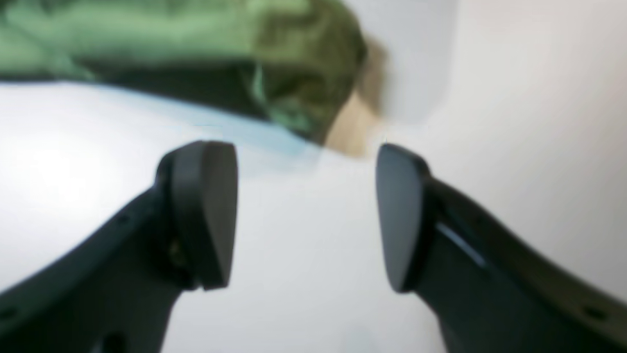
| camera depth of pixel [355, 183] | 0.228 m |
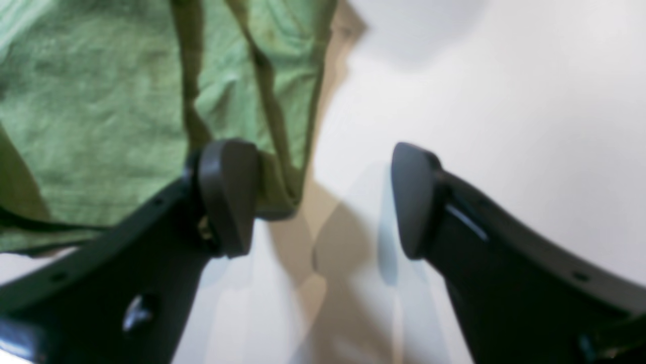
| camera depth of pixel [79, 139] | 0.113 m |
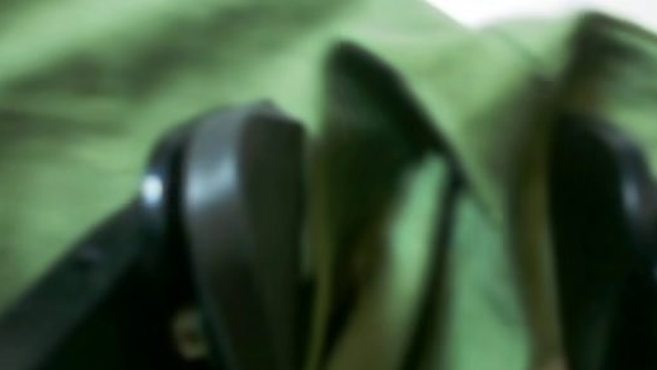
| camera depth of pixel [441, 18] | 0.153 m |
